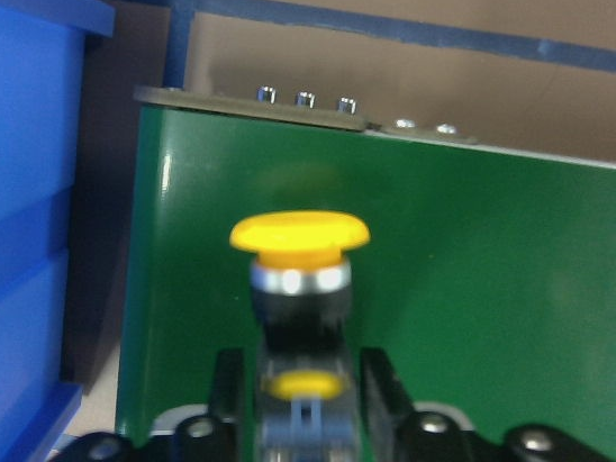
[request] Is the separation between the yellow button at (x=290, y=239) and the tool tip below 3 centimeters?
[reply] No.
